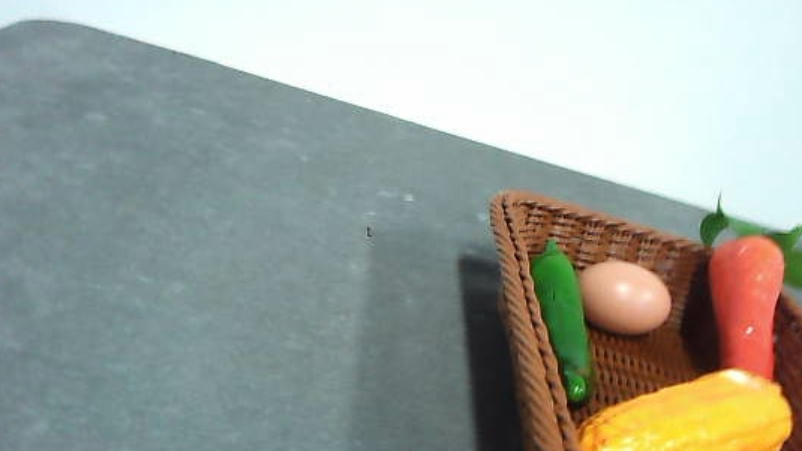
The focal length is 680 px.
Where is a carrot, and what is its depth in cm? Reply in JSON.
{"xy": [745, 304], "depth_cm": 39.8}
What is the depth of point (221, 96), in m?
0.624
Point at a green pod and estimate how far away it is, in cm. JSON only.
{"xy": [561, 316], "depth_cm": 37.0}
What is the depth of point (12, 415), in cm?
26.4
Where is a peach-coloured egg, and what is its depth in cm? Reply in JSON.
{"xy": [624, 298], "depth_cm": 40.9}
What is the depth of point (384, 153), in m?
0.625
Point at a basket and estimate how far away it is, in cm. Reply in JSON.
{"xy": [544, 409], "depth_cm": 25.3}
